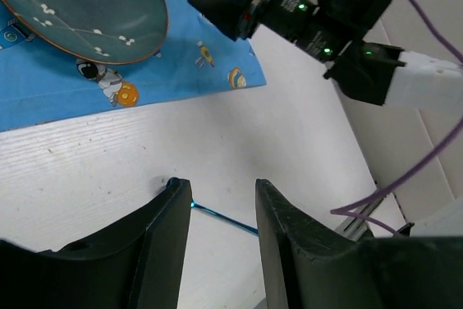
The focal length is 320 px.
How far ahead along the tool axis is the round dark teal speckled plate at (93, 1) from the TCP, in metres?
About 0.321 metres
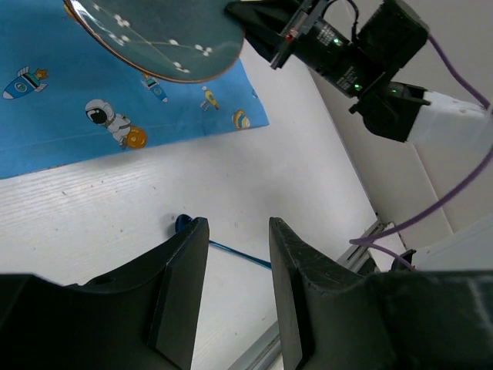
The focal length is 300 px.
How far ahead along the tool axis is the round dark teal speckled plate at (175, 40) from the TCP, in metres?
About 0.251 metres
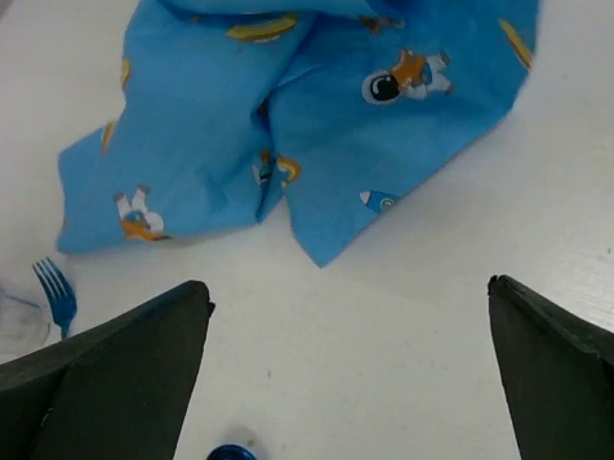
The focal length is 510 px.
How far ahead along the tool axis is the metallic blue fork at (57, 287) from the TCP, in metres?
About 0.151 metres
